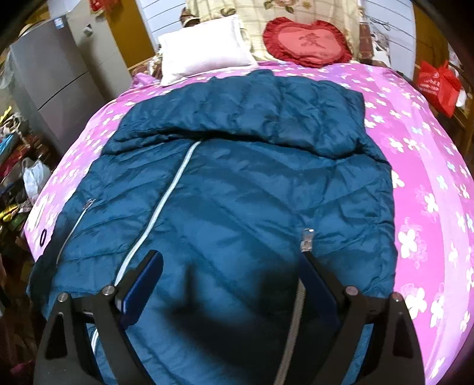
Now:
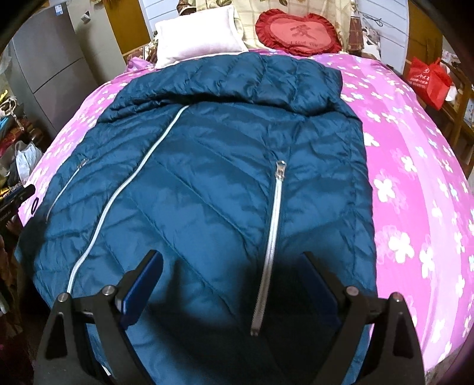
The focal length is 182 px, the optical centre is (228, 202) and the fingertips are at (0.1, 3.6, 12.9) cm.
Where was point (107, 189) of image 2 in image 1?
[117, 251]
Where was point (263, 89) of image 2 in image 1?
[285, 126]
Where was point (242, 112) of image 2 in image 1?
[261, 158]
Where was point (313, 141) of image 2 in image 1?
[342, 199]
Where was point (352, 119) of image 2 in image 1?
[381, 164]
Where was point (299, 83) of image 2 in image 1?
[323, 117]
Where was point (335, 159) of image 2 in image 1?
[364, 223]
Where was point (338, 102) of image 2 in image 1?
[367, 142]
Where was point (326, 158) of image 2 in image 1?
[355, 221]
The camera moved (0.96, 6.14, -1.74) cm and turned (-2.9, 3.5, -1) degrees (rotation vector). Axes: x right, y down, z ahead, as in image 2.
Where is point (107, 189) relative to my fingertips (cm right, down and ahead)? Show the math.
Match in image 1: (117, 251)
Lens distortion: too large to triangulate
Depth ≈ 18.8 cm
Right of the camera ≈ -15.0 cm
Down from the camera ≈ -1.6 cm
From the fingertips = (right, down, depth) − fingertips = (-15.0, -1.6, 18.8) − (0.1, 3.6, 12.9) = (-15.1, -5.2, 5.9) cm
Would the fingertips close on that exact spot? no
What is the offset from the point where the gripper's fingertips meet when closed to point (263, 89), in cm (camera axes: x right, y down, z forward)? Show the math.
Match in image 1: (285, 126)
Lens distortion: too large to triangulate
Depth ≈ 23.2 cm
Right of the camera ≈ 5.3 cm
Down from the camera ≈ -17.1 cm
From the fingertips = (right, down, depth) − fingertips = (5.3, -17.1, 23.2) − (0.1, 3.6, 12.9) = (5.2, -20.7, 10.3) cm
Would the fingertips close on that exact spot? no
